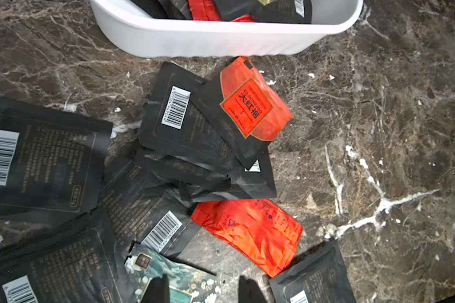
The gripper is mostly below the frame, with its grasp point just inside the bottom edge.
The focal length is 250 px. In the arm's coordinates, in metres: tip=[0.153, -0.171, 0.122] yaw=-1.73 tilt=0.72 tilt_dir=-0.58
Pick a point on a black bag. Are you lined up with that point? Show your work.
Black bag: pixel (28, 172)
Spot straight below the gripper: (164, 243)
Gap right in the picture ~ -0.096 m
Gap up in the picture ~ 0.051 m
Picture right, in the arm's axes = (cos(yaw), sin(yaw)) = (cos(-1.73), sin(-1.73)) = (-0.159, -0.987)
Picture up, in the arm's axes = (-sin(yaw), cos(yaw)) = (0.987, -0.159)
Move = gap right * picture right + gap up * picture up = -0.096 * (-0.159, -0.987) + 0.051 * (0.987, -0.159) = (0.066, 0.087) m
New position = tip + move = (0.153, -0.171) + (0.066, 0.087) = (0.219, -0.084) m
Distance to move = sqrt(0.066**2 + 0.087**2) = 0.109 m
Lined up (within 0.02 m)? 0.109 >= 0.02, so no
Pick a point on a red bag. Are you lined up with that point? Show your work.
Red bag: pixel (251, 225)
Spot straight below the gripper: (164, 243)
Gap right in the picture ~ 0.072 m
Gap up in the picture ~ 0.012 m
Picture right, in the arm's axes = (cos(yaw), sin(yaw)) = (cos(-1.73), sin(-1.73)) = (-0.159, -0.987)
Picture up, in the arm's axes = (-sin(yaw), cos(yaw)) = (0.987, -0.159)
Move = gap right * picture right + gap up * picture up = 0.072 * (-0.159, -0.987) + 0.012 * (0.987, -0.159) = (0.000, -0.073) m
New position = tip + move = (0.153, -0.171) + (0.000, -0.073) = (0.153, -0.244) m
Distance to move = sqrt(0.000**2 + (-0.073)**2) = 0.073 m
Lined up (within 0.02 m)? 0.073 >= 0.02, so no
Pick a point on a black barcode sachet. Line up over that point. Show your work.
Black barcode sachet: pixel (176, 108)
Spot straight below the gripper: (164, 243)
Gap right in the picture ~ 0.005 m
Gap up in the picture ~ 0.102 m
Picture right, in the arm's axes = (cos(yaw), sin(yaw)) = (cos(-1.73), sin(-1.73)) = (-0.159, -0.987)
Picture up, in the arm's axes = (-sin(yaw), cos(yaw)) = (0.987, -0.159)
Move = gap right * picture right + gap up * picture up = 0.005 * (-0.159, -0.987) + 0.102 * (0.987, -0.159) = (0.100, -0.021) m
New position = tip + move = (0.153, -0.171) + (0.100, -0.021) = (0.253, -0.192) m
Distance to move = sqrt(0.100**2 + (-0.021)**2) = 0.102 m
Lined up before the move (within 0.02 m)? 0.102 >= 0.02, so no
